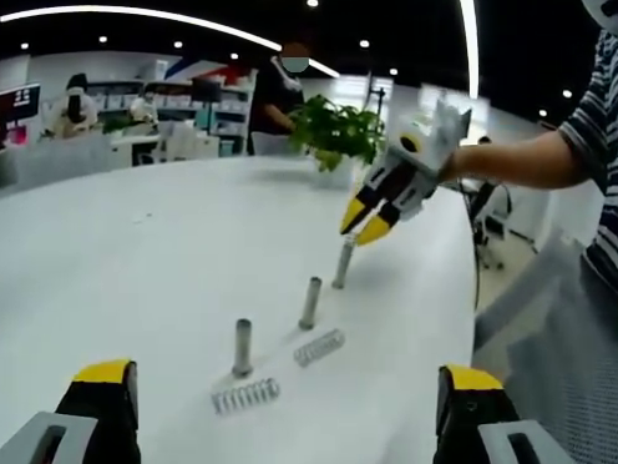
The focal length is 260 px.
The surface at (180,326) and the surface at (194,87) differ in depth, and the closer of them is the surface at (180,326).
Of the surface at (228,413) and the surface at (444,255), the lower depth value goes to the surface at (228,413).
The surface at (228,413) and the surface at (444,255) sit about 508 millimetres from each other.
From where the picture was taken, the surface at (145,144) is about 2390 millimetres away.
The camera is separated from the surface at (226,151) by 4936 millimetres.
